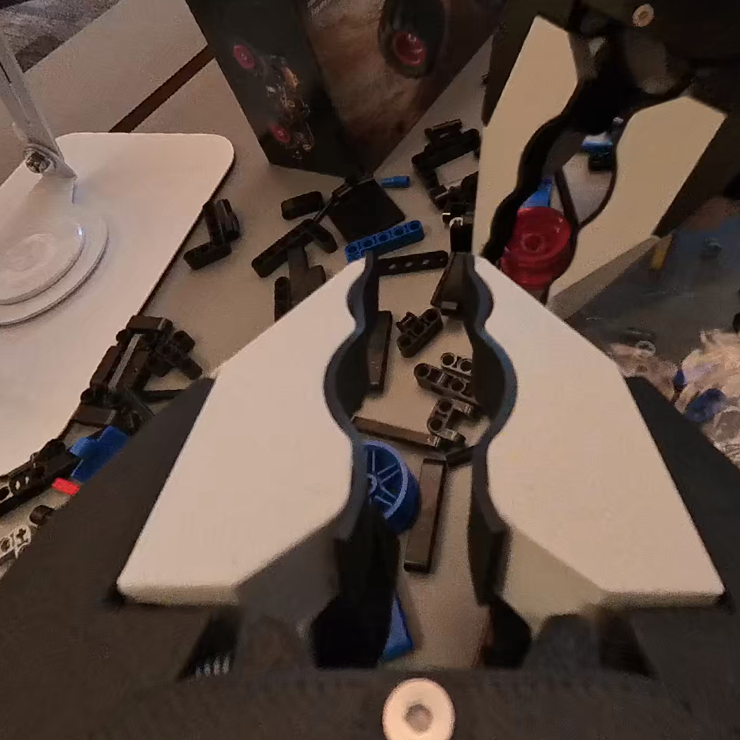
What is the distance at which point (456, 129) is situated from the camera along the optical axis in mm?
304

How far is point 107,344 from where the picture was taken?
29.4cm

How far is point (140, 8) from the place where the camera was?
0.50 meters

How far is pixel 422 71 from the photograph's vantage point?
30.3 cm

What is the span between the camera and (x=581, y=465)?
77mm

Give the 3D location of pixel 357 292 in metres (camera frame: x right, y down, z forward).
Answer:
(-0.002, -0.017, 0.117)

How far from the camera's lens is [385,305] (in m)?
0.26

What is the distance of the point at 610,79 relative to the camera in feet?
0.59

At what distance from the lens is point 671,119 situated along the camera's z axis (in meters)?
0.16

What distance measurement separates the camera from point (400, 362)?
0.24 meters
